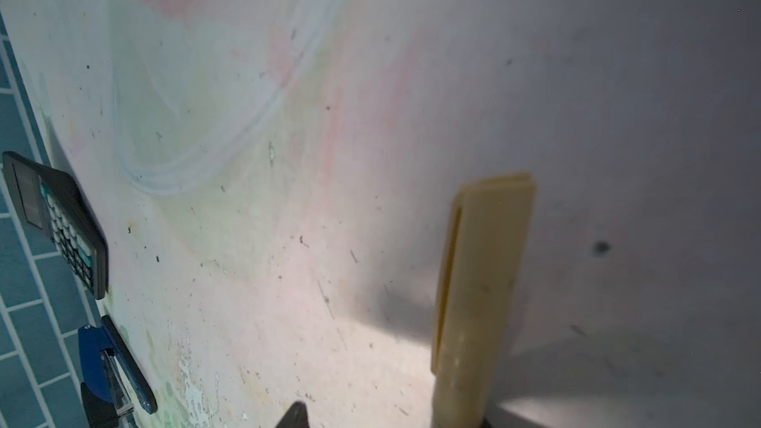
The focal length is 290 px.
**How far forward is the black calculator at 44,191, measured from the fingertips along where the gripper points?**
Approximately 254 millimeters

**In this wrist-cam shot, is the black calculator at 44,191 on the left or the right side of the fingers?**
Left

